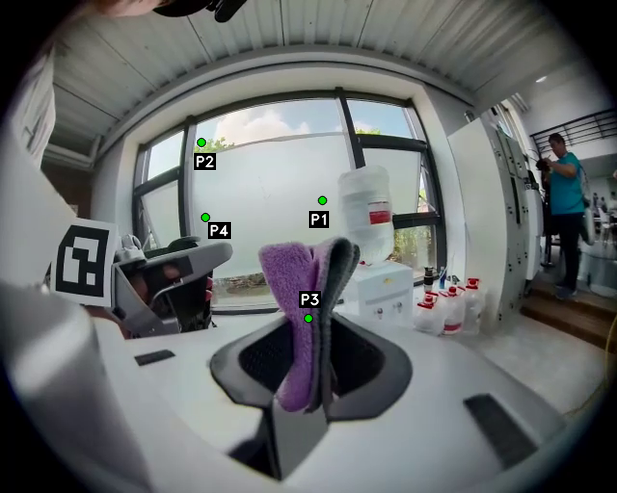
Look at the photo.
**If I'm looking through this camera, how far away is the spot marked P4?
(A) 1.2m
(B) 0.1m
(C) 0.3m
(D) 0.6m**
A

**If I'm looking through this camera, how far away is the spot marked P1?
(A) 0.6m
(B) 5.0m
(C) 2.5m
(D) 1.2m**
D

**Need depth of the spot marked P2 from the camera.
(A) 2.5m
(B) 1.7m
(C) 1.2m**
C

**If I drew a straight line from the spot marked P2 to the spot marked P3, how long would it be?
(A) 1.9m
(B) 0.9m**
A

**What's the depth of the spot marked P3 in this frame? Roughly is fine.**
0.1m.

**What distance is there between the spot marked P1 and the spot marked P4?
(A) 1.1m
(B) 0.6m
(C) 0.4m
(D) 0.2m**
A

